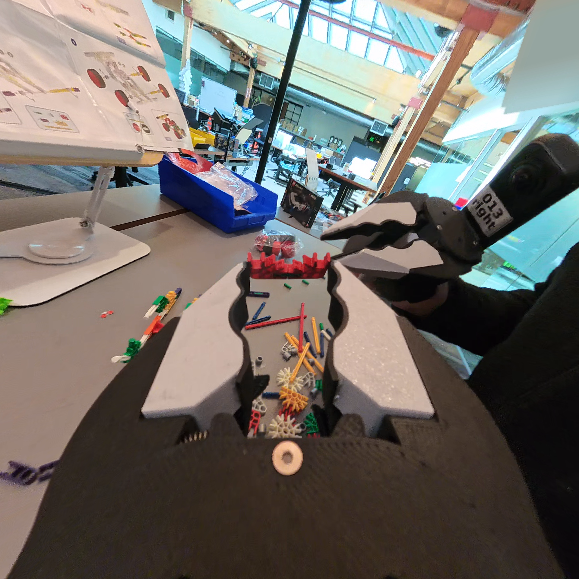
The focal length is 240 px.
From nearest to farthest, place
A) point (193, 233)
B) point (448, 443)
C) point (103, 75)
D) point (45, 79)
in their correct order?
point (448, 443) → point (45, 79) → point (103, 75) → point (193, 233)

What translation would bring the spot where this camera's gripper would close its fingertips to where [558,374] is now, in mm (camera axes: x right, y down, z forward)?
(214, 83, 42)

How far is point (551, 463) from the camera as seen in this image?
16.6cm

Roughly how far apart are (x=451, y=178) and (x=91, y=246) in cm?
588.3

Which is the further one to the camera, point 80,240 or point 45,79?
point 80,240

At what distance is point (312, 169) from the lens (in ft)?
7.52

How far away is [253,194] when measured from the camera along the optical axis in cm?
70.5

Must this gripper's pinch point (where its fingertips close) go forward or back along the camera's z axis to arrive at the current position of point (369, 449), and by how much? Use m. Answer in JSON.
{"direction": "back", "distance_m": 0.101}

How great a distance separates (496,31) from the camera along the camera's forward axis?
2822 mm

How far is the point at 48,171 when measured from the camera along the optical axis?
2629mm

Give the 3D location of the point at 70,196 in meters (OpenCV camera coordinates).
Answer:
(-0.476, -0.201, 0.527)

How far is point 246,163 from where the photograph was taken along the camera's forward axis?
3710 millimetres

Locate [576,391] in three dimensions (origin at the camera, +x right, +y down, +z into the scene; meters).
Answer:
(0.208, 0.074, 0.176)

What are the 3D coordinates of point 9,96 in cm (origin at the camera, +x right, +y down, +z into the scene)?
(-29.8, -20.6, 25.8)

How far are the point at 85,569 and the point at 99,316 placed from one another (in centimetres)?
35.5

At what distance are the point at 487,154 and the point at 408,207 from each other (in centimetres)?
541.8

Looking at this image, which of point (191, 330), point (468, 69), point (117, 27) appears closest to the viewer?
point (191, 330)

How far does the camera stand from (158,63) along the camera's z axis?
0.45 meters

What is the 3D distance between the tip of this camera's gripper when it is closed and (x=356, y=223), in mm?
80

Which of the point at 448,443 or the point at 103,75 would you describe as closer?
the point at 448,443

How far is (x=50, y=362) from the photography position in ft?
0.84

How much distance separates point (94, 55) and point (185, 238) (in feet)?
0.99

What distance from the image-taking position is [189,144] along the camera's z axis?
0.49m

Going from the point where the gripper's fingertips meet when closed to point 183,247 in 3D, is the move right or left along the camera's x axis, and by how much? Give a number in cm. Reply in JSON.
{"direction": "left", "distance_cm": 22.8}

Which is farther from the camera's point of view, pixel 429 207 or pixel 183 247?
pixel 183 247

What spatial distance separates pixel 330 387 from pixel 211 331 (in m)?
0.04

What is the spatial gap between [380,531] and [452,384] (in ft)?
0.14
